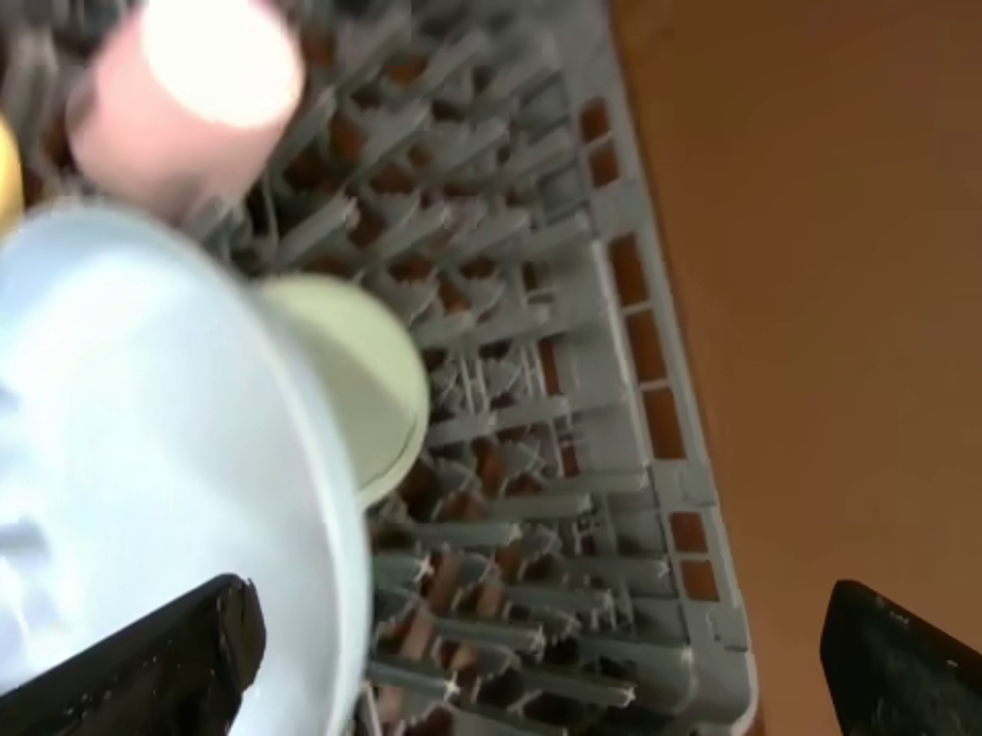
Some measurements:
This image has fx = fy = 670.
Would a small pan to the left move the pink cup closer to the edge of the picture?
no

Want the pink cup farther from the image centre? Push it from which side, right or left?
right

